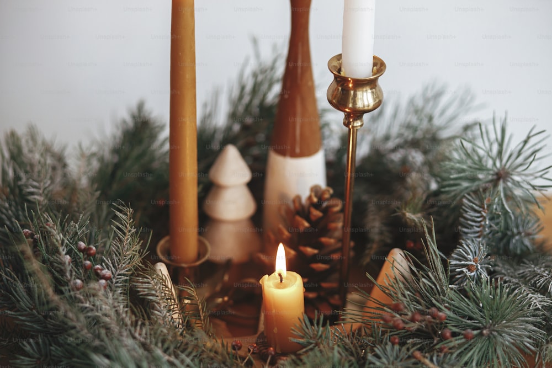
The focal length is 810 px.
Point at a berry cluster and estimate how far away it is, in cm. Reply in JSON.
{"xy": [421, 323], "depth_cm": 48.1}
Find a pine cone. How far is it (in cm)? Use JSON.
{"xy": [313, 246], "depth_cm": 58.3}
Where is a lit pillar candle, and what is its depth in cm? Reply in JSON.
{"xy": [282, 304], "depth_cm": 49.5}
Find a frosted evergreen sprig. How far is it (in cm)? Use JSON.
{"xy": [469, 262], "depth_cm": 51.0}
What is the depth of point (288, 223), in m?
0.59
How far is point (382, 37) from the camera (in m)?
0.80
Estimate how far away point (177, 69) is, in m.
0.51
